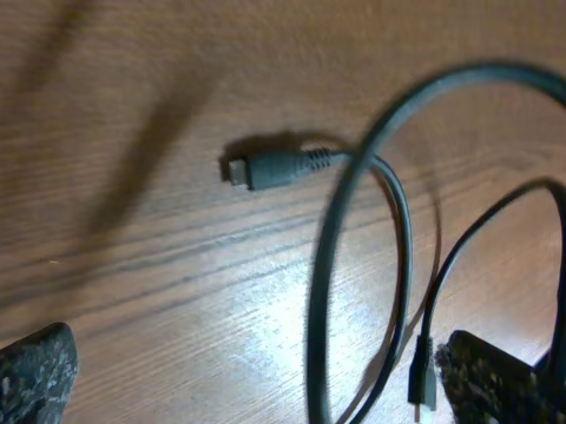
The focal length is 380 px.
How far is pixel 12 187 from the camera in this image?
114 mm

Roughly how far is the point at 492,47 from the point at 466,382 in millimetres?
250

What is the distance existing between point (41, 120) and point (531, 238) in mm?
377

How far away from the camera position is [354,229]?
208 millimetres

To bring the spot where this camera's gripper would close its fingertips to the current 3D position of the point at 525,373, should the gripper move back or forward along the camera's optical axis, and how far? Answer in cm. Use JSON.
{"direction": "back", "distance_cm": 2.3}

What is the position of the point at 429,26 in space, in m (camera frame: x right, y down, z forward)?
(0.083, -0.106, 0.220)

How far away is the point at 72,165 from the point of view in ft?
0.40

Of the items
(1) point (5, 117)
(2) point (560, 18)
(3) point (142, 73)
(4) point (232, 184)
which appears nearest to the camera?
(1) point (5, 117)

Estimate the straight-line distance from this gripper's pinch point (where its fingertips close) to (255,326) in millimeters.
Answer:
86

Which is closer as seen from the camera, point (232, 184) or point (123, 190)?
point (123, 190)

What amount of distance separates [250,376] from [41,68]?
151mm

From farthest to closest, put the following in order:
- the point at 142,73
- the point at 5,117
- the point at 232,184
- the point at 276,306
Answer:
the point at 276,306 → the point at 232,184 → the point at 142,73 → the point at 5,117

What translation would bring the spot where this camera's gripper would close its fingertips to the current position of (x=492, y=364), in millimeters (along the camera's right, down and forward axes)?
(48, -3, -15)

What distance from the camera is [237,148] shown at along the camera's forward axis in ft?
0.52

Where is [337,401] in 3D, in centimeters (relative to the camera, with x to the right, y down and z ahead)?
(3.2, 10.9, 22.1)

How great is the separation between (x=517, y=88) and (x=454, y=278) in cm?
15.0

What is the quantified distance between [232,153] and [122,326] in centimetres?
8.0

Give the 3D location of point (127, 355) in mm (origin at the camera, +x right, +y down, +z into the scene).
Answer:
(-60, 55, 144)

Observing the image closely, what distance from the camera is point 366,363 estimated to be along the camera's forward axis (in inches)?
9.13

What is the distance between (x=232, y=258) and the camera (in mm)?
165

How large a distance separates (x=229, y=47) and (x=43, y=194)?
3.43 inches

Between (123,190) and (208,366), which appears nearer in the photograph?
(123,190)

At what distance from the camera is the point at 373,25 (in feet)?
0.64

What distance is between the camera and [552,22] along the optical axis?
0.31 meters

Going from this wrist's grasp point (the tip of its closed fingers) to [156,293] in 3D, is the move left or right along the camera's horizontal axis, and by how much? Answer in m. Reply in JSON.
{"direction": "left", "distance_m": 0.044}

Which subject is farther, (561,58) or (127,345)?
(561,58)

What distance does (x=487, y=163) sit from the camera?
0.28 m
